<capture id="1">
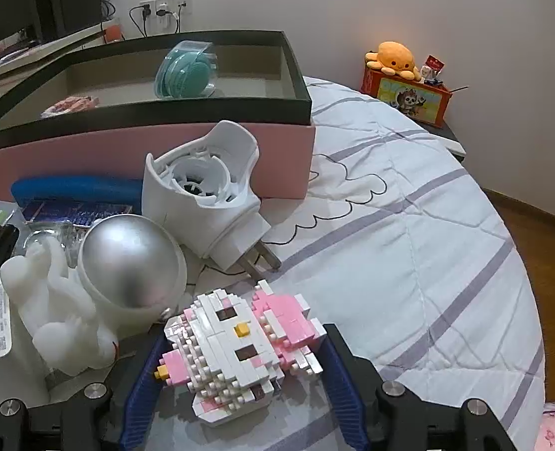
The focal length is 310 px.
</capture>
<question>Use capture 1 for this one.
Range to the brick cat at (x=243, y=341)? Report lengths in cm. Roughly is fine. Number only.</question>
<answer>9</answer>
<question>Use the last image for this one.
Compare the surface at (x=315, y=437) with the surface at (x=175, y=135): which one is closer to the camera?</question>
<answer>surface at (x=315, y=437)</answer>
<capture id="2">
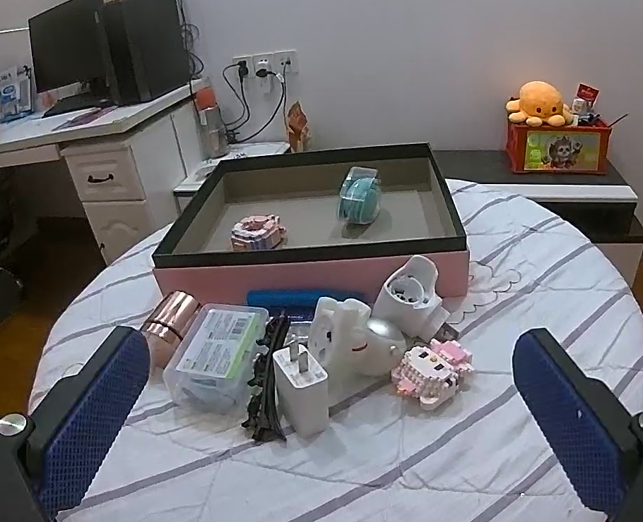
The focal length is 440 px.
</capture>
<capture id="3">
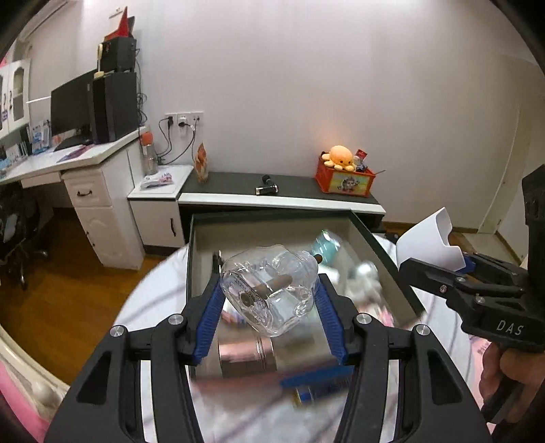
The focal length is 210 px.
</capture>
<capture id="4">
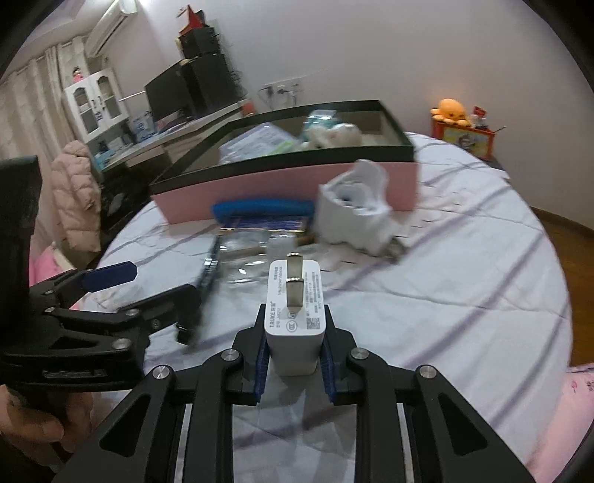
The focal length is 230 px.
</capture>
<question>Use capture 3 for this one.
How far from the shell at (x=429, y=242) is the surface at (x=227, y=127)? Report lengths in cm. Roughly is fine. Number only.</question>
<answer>123</answer>
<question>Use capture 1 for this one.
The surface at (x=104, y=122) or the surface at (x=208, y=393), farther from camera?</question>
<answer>surface at (x=104, y=122)</answer>
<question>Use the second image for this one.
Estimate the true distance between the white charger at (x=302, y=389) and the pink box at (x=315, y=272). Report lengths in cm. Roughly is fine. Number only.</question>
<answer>13</answer>
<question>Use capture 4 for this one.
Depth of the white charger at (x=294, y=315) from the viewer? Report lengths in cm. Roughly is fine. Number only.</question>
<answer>8</answer>
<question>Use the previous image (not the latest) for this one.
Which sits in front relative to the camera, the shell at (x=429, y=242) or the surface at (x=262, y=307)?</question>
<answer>surface at (x=262, y=307)</answer>
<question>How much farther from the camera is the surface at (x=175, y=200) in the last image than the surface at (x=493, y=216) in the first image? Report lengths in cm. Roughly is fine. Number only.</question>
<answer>4</answer>
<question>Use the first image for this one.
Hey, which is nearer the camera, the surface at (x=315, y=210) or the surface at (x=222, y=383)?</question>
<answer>surface at (x=222, y=383)</answer>
